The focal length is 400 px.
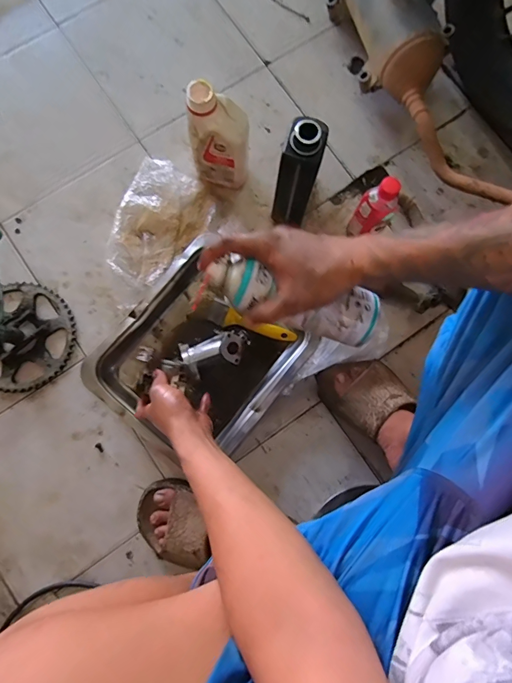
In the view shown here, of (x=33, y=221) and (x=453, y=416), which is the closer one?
(x=453, y=416)

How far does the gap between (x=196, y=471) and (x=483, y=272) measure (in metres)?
0.332

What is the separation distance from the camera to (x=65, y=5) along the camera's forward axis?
2.738 feet

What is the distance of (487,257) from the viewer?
0.309 metres

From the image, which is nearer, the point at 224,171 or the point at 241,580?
the point at 241,580

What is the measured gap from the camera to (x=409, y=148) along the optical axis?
0.789 metres

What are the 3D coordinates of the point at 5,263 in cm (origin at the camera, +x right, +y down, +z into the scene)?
(-45.7, -14.1, 73.1)

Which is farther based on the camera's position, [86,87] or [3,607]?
[86,87]

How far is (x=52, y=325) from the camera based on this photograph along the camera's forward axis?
27.89 inches

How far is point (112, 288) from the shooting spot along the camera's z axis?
73.1 cm

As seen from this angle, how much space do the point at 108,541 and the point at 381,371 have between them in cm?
53.3

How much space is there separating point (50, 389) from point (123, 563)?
0.316 metres

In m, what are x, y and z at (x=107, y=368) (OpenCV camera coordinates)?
(-0.248, 0.044, 0.667)

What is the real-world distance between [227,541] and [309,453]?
35.6cm

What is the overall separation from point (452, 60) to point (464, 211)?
0.313 meters

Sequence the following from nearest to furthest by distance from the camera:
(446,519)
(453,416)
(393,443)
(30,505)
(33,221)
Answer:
1. (446,519)
2. (453,416)
3. (393,443)
4. (30,505)
5. (33,221)

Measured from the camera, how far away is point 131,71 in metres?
0.804

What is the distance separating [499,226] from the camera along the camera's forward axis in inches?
12.08

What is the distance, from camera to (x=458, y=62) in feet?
2.617

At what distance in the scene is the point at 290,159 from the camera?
0.563m

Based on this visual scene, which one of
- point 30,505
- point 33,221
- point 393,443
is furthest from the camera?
point 33,221

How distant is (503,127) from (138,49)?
0.743 meters

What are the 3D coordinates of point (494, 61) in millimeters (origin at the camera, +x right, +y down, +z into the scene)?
(454, -533, 762)
